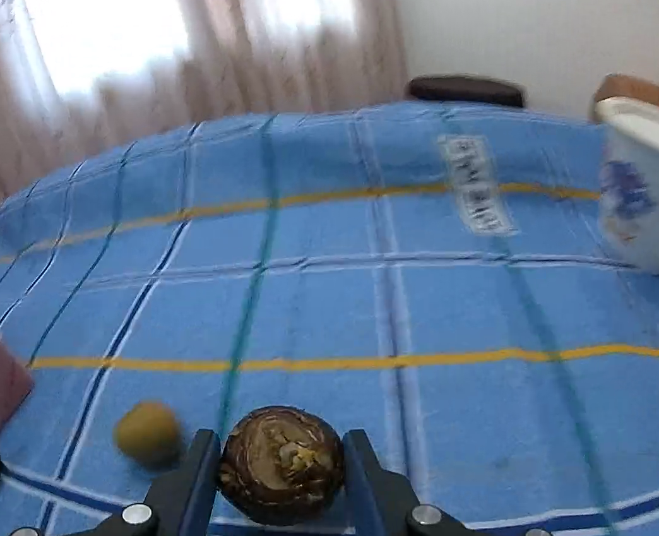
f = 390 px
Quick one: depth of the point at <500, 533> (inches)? 3.8in.
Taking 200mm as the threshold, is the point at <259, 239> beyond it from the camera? Yep.
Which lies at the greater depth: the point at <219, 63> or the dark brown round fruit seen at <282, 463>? The point at <219, 63>.
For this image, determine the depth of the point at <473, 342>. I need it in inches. 6.7in.
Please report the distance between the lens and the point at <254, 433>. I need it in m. 0.105m.
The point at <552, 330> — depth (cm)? 17.0cm.
